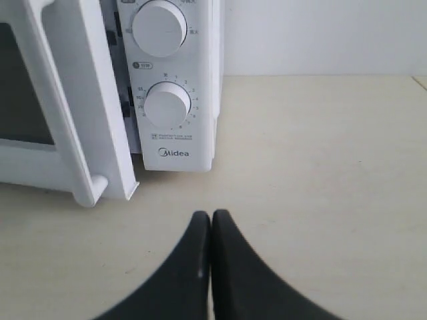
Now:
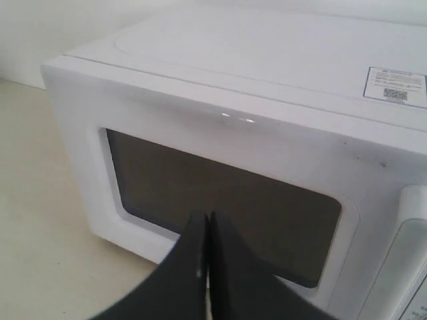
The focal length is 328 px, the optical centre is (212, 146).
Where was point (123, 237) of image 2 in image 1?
out of view
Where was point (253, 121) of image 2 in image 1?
out of view
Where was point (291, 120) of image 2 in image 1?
out of view
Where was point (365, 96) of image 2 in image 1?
out of view
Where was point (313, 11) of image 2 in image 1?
out of view
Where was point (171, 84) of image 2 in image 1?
out of view
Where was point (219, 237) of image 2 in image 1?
on the gripper
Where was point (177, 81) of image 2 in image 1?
out of view
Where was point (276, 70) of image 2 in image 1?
out of view
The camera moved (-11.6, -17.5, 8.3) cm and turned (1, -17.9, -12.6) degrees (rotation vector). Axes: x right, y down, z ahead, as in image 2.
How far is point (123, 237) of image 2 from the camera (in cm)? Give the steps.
In image 1: out of view, so can't triangulate
Depth ≈ 41.1 cm
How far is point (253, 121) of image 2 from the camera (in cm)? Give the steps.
In image 1: out of view, so can't triangulate
Depth ≈ 23.4 cm
